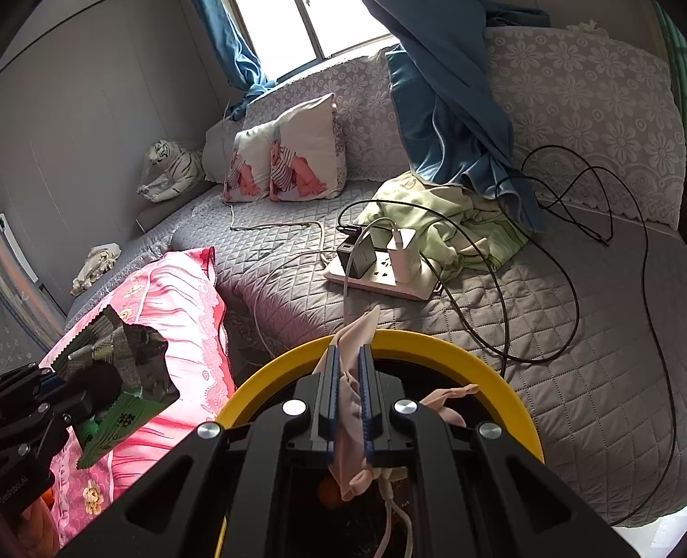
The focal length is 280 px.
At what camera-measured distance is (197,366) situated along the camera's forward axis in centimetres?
35.2

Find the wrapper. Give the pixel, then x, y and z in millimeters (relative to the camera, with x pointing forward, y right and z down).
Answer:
(142, 372), at (98, -93, 43)

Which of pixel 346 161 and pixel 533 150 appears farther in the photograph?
pixel 346 161

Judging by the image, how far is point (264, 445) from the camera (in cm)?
6.2

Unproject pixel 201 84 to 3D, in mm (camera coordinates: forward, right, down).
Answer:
(1878, -1346, -1833)

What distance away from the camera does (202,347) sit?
15.71 inches

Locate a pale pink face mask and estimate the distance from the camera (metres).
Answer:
(349, 395), 0.104 metres

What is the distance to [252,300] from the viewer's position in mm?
597

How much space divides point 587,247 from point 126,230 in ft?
9.135

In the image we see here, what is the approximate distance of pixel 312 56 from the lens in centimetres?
131.7

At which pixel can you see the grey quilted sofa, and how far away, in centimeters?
(575, 350), 24.2 centimeters

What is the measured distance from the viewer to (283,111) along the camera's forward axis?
3.701ft

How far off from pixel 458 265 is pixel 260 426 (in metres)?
0.411

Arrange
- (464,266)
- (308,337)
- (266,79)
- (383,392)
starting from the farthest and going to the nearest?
1. (266,79)
2. (308,337)
3. (464,266)
4. (383,392)

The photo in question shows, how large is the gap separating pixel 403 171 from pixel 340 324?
611 mm

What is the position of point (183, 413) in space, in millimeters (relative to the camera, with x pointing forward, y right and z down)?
(268, -195, 163)

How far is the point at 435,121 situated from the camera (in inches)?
21.18

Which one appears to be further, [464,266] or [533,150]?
[533,150]

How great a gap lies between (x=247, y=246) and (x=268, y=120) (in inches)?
33.73

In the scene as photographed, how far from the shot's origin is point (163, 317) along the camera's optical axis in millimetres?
397
